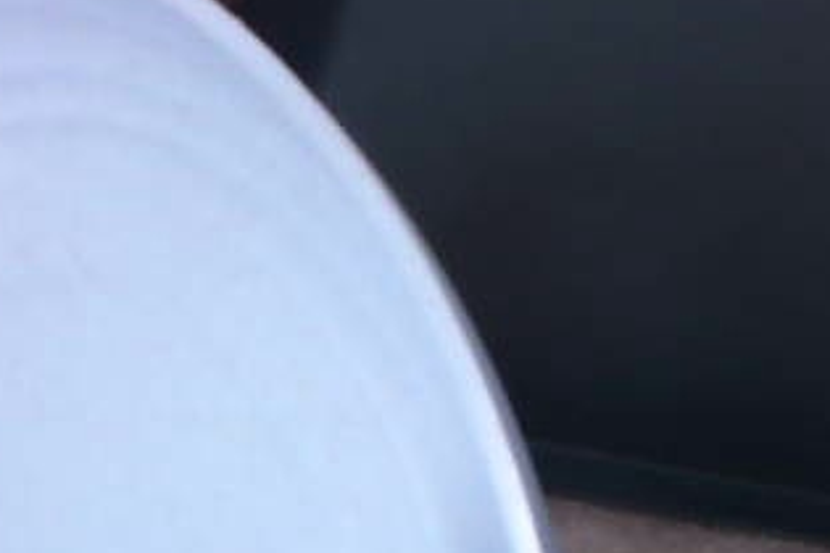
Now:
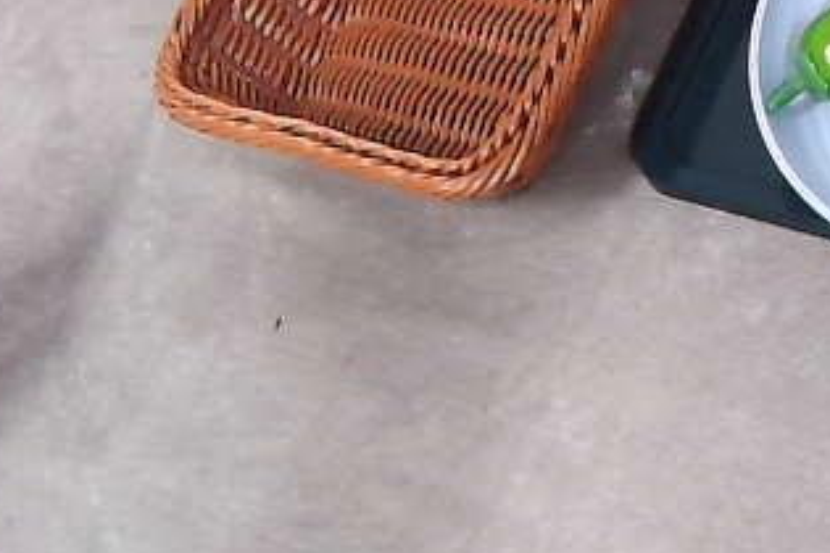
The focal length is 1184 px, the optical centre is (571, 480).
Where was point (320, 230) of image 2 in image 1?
out of view
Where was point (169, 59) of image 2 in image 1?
out of view
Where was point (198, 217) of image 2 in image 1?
out of view
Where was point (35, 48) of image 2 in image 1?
out of view
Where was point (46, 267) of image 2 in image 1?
out of view
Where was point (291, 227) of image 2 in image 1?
out of view
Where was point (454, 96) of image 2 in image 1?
out of view
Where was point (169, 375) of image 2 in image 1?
out of view
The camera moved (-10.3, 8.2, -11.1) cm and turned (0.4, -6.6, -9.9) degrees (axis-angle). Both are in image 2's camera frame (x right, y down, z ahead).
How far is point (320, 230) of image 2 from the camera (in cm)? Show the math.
Same point in image 1: out of view, so can't triangulate
Estimated depth: about 53.1 cm
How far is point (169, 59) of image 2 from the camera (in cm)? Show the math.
Same point in image 1: out of view, so can't triangulate
Estimated depth: about 50.5 cm
